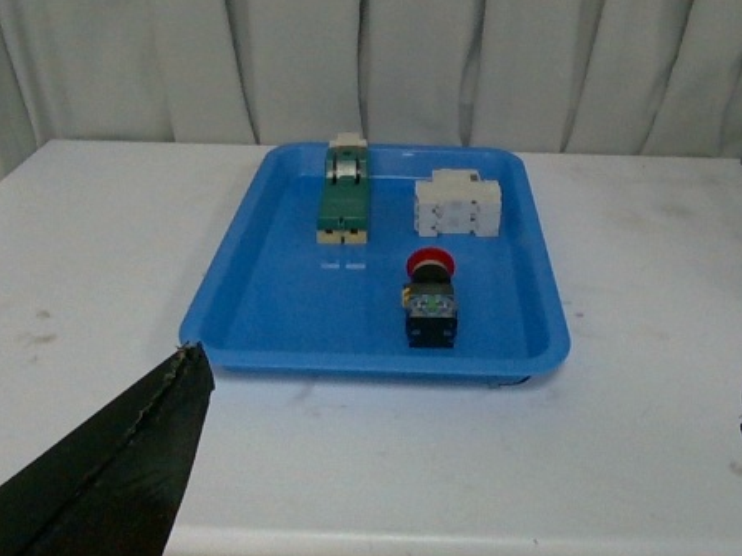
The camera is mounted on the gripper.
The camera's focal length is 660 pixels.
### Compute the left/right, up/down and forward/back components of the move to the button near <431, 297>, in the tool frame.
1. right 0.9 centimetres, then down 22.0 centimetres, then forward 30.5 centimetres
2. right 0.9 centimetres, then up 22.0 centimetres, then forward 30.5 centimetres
1

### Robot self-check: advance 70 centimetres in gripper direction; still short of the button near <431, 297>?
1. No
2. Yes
1

